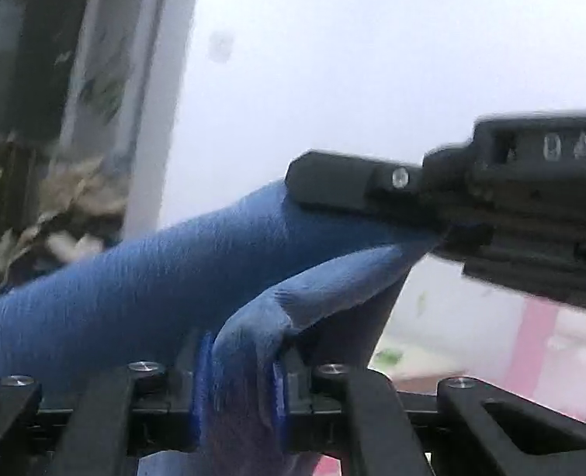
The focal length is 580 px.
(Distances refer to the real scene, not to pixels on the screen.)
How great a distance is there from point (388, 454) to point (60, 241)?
221.6cm

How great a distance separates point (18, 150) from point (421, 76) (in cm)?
230.8

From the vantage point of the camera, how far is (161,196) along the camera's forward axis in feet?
6.18

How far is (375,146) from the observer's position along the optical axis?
2.17 metres

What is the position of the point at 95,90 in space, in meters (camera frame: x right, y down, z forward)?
(-1.080, -0.813, 3.008)

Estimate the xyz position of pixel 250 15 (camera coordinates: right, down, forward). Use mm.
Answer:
(-144, -793, 1972)

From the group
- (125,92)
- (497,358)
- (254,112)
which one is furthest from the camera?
(125,92)

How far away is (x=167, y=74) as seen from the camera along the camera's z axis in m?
1.95

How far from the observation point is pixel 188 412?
0.10 metres

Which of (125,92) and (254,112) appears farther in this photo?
(125,92)

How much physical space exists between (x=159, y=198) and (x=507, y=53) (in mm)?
1257

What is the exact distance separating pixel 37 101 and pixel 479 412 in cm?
351.2

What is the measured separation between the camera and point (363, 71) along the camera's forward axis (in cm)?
225.8

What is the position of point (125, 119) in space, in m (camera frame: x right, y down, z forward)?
(-0.789, -0.562, 2.635)

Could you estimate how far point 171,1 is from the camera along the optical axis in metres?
2.00

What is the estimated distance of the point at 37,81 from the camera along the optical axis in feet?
10.25

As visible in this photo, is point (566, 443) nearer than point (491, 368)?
Yes

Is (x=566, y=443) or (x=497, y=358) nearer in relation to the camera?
(x=566, y=443)

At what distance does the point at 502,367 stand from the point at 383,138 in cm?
94.6

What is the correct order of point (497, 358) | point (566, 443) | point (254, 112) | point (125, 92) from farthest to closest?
point (125, 92) > point (254, 112) > point (497, 358) > point (566, 443)

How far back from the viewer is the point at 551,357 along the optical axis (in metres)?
1.47

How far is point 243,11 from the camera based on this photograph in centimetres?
195.9

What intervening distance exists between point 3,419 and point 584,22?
74.89 inches
